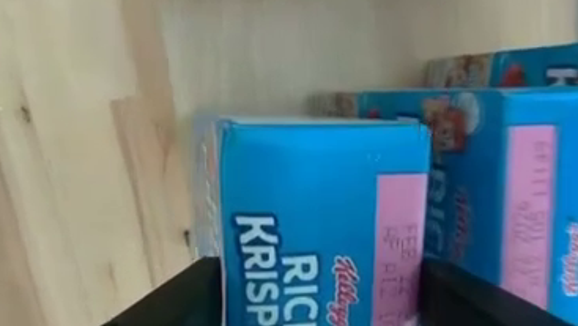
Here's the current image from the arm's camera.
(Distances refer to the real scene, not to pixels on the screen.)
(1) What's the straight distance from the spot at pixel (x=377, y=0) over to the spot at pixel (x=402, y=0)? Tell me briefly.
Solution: They're about 12 millimeters apart.
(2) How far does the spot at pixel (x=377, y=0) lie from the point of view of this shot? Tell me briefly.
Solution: That's 225 millimeters.
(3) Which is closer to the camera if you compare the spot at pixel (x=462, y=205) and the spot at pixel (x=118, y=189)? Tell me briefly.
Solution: I'd say the spot at pixel (x=462, y=205).
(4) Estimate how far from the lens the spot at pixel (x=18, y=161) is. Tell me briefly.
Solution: 327 millimeters from the camera.
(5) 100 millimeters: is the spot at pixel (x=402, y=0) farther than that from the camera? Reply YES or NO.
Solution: YES
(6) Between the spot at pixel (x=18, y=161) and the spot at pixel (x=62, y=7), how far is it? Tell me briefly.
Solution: Just about 104 millimeters.
